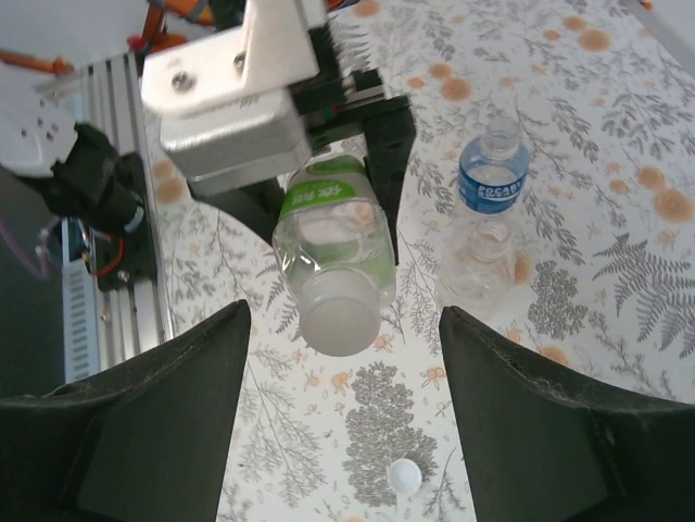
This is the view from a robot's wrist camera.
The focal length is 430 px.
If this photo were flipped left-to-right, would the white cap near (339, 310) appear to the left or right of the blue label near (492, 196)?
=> right
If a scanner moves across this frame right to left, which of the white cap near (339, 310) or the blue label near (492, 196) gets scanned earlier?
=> the blue label
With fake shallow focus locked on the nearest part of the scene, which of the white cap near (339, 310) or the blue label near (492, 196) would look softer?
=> the blue label
